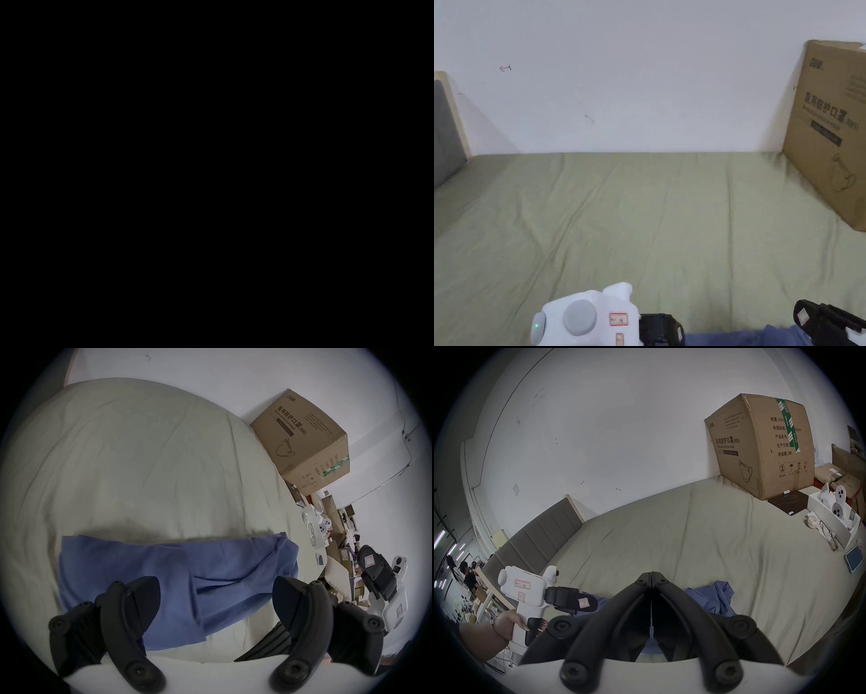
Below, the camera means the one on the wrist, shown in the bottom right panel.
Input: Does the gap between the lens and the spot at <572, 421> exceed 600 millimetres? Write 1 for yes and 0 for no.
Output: 1
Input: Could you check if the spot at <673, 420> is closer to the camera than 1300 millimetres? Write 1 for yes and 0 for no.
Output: 1
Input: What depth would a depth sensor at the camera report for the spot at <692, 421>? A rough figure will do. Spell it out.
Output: Seven hundred eighty-six millimetres
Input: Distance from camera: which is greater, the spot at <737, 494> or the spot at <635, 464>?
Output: The spot at <635, 464>
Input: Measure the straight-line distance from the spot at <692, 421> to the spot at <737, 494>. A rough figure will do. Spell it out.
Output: Six hundred ninety-four millimetres
